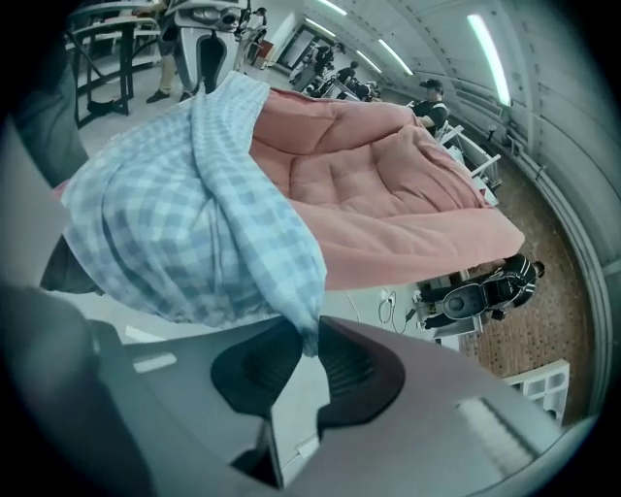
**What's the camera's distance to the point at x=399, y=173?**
34 cm

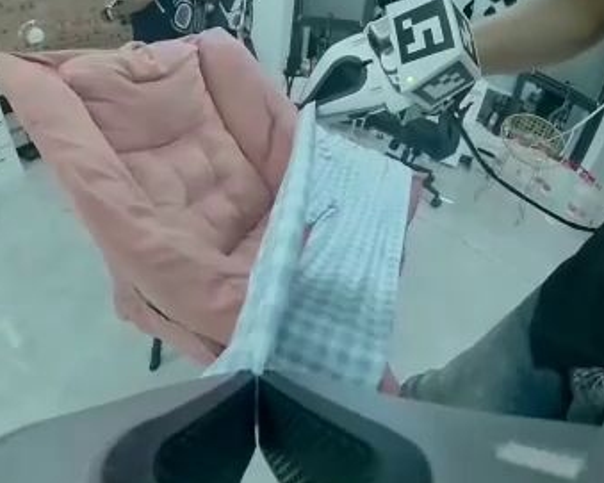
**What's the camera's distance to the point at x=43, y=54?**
27 cm

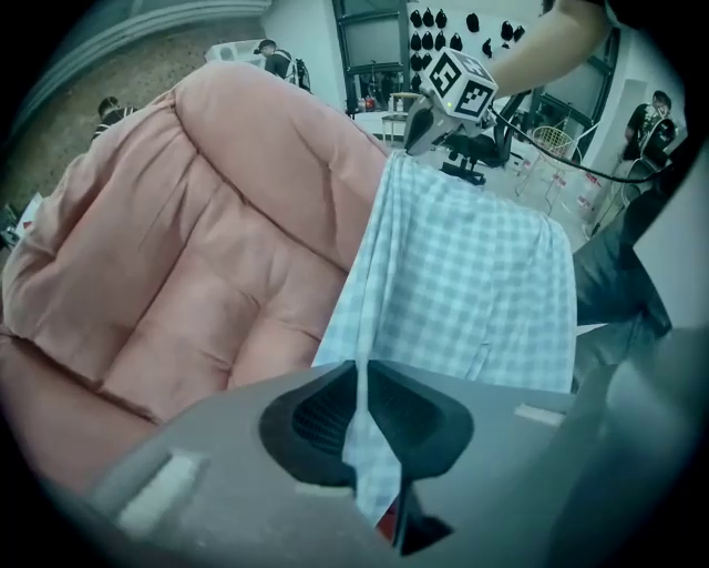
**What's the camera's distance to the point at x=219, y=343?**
19 cm

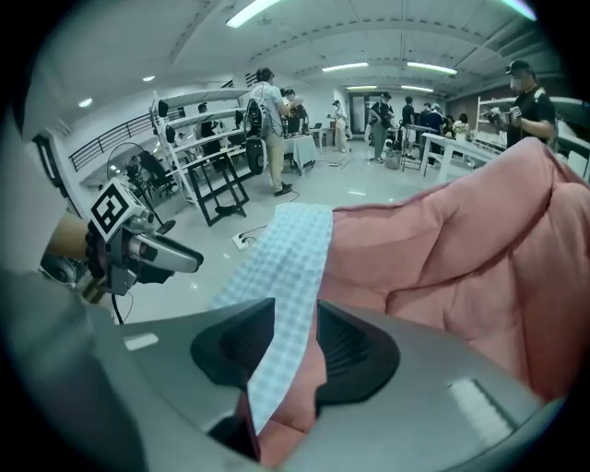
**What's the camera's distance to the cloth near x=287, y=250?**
29 cm

